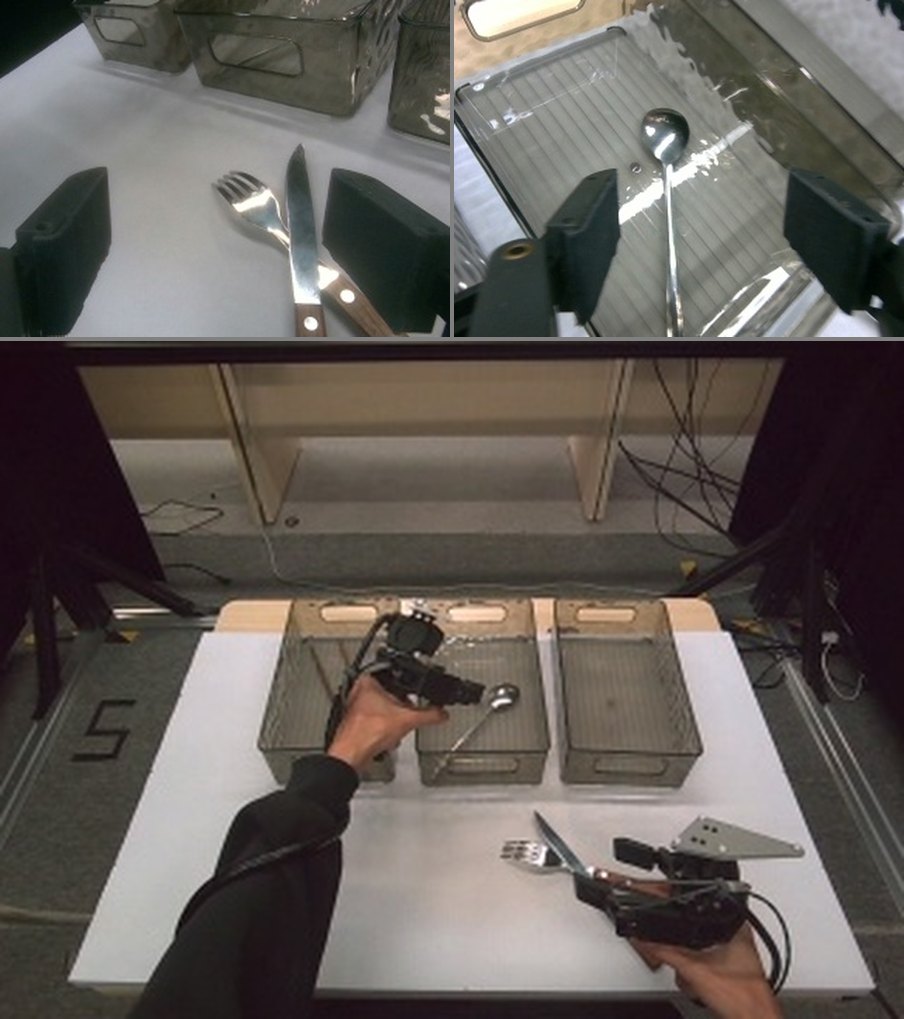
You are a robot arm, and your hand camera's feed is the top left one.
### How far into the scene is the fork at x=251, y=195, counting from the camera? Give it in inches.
8.4 inches, roughly.

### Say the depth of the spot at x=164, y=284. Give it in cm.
Its depth is about 19.9 centimetres.

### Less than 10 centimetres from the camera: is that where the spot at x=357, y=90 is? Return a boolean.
false

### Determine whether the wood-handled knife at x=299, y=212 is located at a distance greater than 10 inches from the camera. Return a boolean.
false

